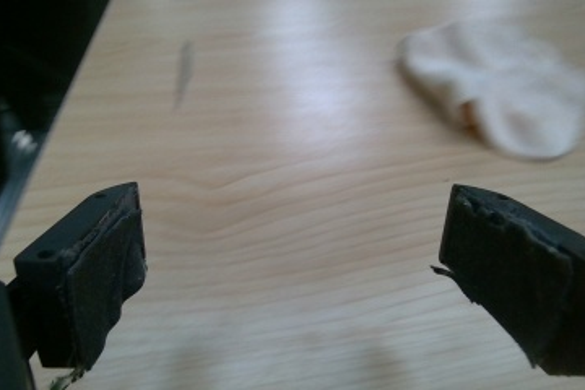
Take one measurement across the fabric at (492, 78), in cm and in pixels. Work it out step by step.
Actual span ≈ 10.5 cm
Edge pixels: (416, 32), (583, 133)
Apparent span = √((583 - 416)² + (133 - 32)²) = 195 px
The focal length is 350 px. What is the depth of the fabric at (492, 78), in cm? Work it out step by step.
Depth = focal length · actual span / apparent span = 350 · 10.5 / 195 = 18.8 cm
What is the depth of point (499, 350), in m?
0.112
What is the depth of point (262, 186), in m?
0.162
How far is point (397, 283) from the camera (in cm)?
12.8
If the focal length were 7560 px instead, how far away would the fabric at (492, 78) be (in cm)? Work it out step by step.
Depth = focal length · actual span / apparent span = 7560 · 10.5 / 195 = 407.1 cm
